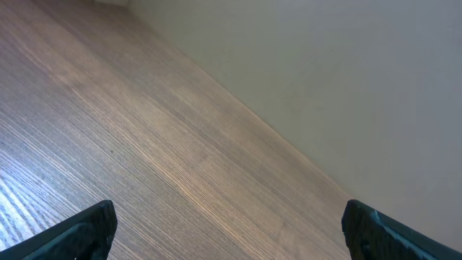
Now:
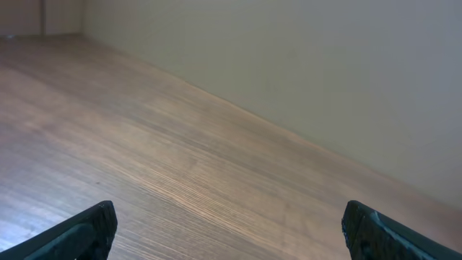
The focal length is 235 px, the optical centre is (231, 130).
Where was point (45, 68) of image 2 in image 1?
[88, 31]
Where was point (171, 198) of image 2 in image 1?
[176, 185]
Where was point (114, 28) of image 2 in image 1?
[159, 10]
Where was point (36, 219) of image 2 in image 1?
[48, 169]
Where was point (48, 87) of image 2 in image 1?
[86, 48]
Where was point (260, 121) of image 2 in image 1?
[274, 135]
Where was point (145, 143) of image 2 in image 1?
[163, 125]
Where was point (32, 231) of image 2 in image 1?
[42, 179]
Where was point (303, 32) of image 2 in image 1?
[340, 60]
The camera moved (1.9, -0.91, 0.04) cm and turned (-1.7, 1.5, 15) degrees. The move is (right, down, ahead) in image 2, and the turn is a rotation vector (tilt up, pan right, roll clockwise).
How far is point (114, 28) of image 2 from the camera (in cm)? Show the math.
In image 1: (159, 10)
Lens distortion: small
Without the rotation = (159, 10) rotated by (1.7, -1.5, -15) degrees = (121, 24)
Parallax in x = 121 - 114 = 7 px, too small to triangulate
Depth by eye: about 61.9 cm
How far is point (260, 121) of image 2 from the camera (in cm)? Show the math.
In image 1: (274, 135)
Lens distortion: small
Without the rotation = (274, 135) rotated by (1.7, -1.5, -15) degrees = (267, 118)
Parallax in x = 267 - 260 = 7 px, too small to triangulate
Depth by eye: about 61.1 cm
